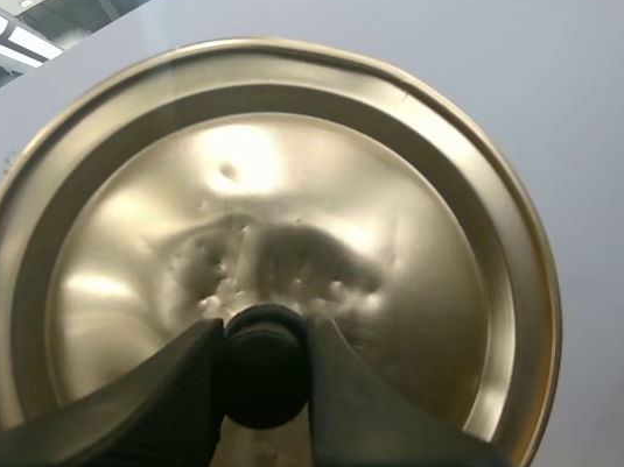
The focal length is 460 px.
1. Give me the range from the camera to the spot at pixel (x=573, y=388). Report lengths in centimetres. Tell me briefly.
About 44.3 centimetres.
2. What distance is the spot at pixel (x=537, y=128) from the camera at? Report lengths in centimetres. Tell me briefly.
About 39.3 centimetres from the camera.
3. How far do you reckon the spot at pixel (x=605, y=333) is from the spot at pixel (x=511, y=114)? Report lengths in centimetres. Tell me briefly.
My estimate is 23.3 centimetres.
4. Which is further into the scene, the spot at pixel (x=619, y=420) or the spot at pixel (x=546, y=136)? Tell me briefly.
I'd go with the spot at pixel (x=619, y=420).
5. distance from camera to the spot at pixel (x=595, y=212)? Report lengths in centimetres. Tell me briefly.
41.1 centimetres, roughly.
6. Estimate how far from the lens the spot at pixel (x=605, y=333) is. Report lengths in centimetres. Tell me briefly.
It's 43.4 centimetres away.
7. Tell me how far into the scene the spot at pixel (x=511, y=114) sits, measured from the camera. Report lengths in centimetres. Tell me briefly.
Depth: 39.2 centimetres.
